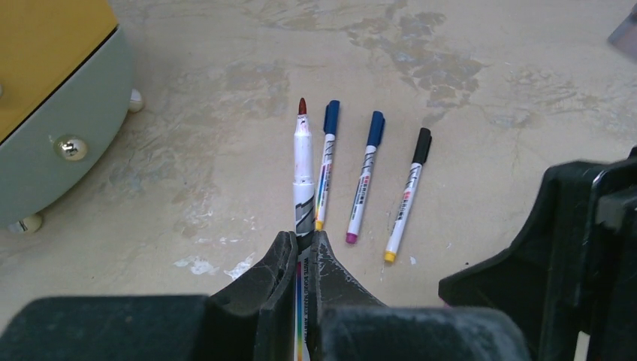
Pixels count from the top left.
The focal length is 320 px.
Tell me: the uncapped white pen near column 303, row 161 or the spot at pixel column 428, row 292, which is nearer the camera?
The uncapped white pen near column 303, row 161 is nearer.
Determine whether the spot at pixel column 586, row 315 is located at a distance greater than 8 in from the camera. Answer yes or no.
no
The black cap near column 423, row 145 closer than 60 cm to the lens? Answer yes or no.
yes
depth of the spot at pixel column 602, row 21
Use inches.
Roughly 15.6 in from the viewpoint.
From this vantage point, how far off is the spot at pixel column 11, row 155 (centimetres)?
I'd say 24.2 cm.
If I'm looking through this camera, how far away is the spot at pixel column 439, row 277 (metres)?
Roughly 0.286 m.
